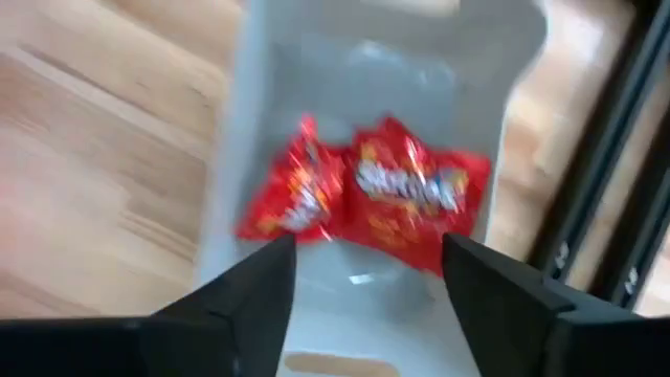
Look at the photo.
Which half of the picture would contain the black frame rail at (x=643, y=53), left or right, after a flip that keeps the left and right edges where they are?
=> right
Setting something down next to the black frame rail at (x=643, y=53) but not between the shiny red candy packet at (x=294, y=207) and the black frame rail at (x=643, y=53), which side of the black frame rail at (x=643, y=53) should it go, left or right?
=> right
